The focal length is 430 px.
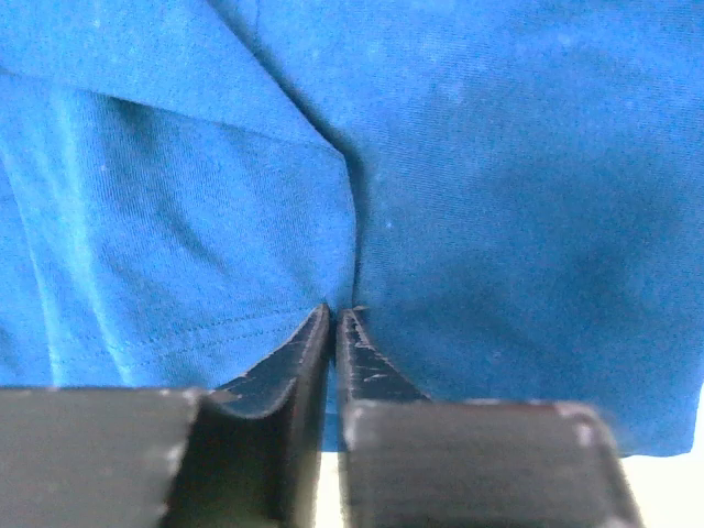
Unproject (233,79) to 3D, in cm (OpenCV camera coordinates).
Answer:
(-3.2, -5.1, 11.6)

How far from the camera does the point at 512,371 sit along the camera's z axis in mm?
142

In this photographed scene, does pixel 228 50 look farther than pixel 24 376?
No

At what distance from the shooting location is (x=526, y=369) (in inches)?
5.57

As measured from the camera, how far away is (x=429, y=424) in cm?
3.2

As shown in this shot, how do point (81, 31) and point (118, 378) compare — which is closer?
point (81, 31)

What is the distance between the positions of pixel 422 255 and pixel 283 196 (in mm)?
47

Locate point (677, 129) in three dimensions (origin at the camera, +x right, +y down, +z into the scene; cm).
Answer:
(9.8, -4.1, 12.7)

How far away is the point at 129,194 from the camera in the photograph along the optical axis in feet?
0.409

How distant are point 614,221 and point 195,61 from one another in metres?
0.131

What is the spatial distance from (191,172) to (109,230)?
2.9 cm

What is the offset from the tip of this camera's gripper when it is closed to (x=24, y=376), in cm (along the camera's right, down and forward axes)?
(-11.5, 2.3, 0.8)

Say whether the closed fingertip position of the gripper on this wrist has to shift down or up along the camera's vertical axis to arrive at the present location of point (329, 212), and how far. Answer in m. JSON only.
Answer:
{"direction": "up", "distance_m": 0.034}

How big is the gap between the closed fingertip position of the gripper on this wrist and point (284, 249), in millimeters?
31

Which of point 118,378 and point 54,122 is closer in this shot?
point 54,122

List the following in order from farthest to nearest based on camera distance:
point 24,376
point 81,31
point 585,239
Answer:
point 24,376
point 585,239
point 81,31

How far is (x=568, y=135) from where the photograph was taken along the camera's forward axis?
0.129m

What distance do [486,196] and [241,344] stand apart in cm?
9.1

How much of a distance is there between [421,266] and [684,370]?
0.094 meters

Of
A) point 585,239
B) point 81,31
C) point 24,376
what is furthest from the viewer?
point 24,376

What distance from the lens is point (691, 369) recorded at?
0.458 ft

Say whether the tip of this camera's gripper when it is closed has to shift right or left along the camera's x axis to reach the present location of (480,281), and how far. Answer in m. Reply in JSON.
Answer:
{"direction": "right", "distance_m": 0.047}

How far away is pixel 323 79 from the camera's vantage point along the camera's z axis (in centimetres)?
12.6

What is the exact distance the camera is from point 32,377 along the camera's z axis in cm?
15.7

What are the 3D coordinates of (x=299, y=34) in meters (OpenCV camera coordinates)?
(-0.015, -0.068, 0.126)

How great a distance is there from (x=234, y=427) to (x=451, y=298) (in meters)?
0.105

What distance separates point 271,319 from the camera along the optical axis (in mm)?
140
